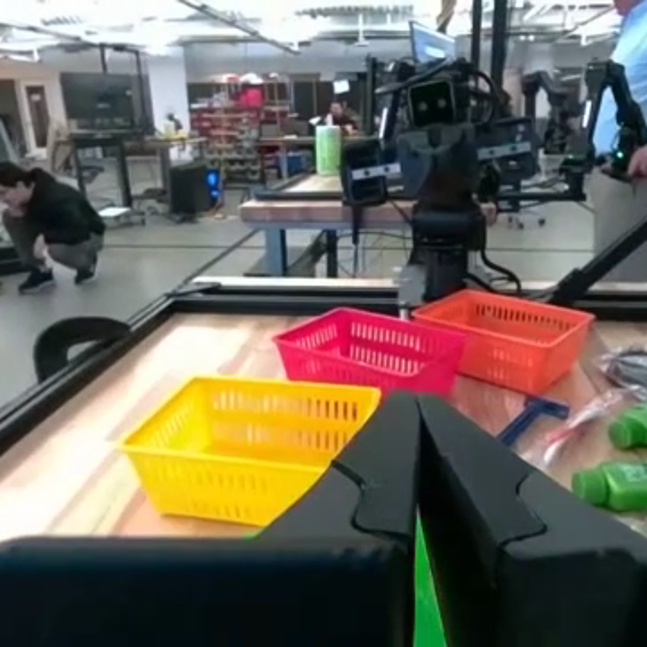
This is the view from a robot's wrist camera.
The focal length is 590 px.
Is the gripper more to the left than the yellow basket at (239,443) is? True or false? false
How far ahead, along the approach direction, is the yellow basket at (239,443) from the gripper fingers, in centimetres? 29.8 cm
